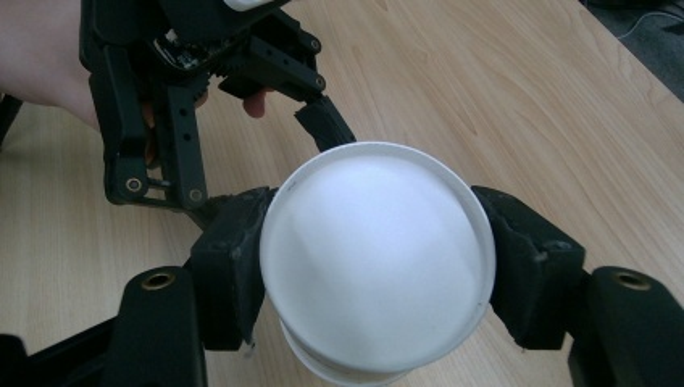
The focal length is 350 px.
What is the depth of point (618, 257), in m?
0.261
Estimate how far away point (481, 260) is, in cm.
8.1
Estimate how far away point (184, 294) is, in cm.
6.3
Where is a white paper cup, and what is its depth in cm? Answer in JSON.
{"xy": [378, 263], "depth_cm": 8.1}
